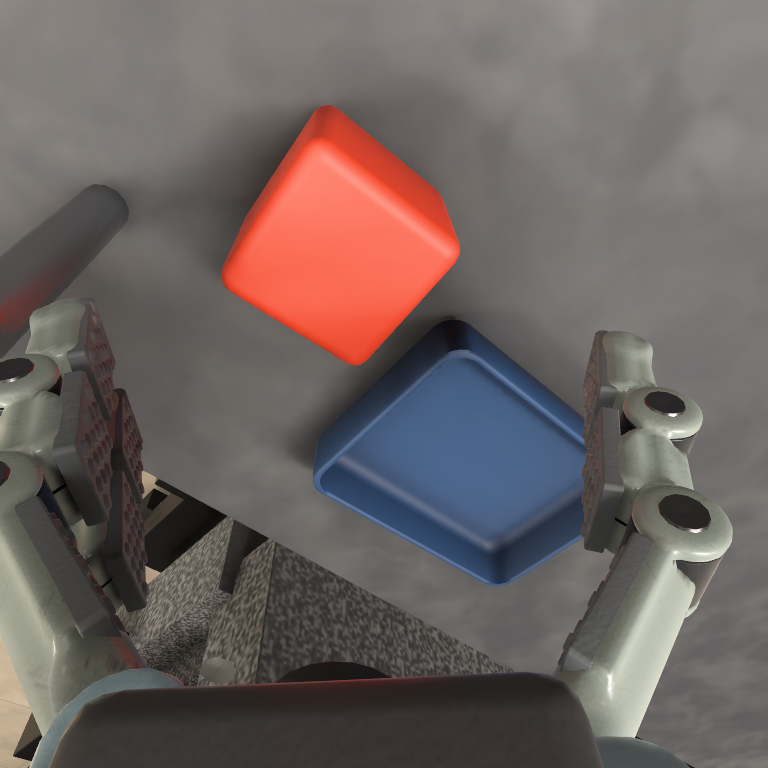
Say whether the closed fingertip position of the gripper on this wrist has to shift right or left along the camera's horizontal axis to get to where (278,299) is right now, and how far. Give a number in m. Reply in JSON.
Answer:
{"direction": "left", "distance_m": 0.022}

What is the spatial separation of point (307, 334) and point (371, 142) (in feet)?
0.198

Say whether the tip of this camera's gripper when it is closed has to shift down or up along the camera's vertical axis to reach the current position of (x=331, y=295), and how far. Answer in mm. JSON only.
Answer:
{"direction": "up", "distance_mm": 20}

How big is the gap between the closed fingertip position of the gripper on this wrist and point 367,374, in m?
0.088

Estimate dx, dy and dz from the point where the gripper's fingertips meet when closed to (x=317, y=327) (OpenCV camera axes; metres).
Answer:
(-0.012, -0.012, 0.017)

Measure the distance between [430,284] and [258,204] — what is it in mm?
56

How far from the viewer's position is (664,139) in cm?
18.4

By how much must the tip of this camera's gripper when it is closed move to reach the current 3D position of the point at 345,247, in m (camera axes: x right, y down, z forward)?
(-0.003, -0.032, 0.003)

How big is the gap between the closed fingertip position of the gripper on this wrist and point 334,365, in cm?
8.6

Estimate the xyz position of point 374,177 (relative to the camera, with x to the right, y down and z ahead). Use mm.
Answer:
(-2, -52, 142)

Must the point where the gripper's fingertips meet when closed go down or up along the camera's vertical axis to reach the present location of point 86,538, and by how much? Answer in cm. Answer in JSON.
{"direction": "down", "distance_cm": 3.3}

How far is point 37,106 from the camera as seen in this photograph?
6.75 inches

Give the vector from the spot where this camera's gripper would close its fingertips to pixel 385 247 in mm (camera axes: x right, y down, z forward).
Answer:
(7, -32, 4)

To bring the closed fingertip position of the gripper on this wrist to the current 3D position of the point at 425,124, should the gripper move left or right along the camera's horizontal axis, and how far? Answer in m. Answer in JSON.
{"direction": "right", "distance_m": 0.020}

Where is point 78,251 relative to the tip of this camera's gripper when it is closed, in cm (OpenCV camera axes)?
(-7.8, -3.2, 1.1)

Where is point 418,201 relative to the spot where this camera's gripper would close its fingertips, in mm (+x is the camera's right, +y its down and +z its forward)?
(16, -45, 9)

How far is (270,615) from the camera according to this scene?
62.3 cm

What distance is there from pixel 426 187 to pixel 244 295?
0.067m

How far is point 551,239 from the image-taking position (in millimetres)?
203

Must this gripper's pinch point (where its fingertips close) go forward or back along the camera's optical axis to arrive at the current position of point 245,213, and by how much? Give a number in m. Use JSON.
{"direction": "forward", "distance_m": 0.047}
